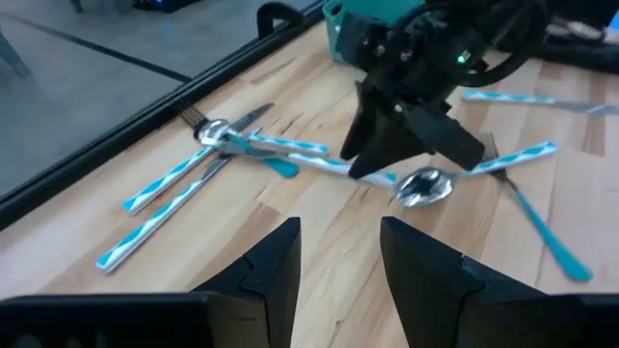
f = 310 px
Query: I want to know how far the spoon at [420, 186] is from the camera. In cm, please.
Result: 32.6 cm
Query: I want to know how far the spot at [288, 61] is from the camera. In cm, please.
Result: 51.9 cm
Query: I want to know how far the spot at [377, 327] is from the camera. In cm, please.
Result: 23.6 cm
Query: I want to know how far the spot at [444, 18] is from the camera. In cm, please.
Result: 23.1 cm
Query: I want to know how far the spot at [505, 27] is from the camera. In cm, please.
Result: 22.1 cm
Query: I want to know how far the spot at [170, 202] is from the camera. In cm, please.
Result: 31.6 cm
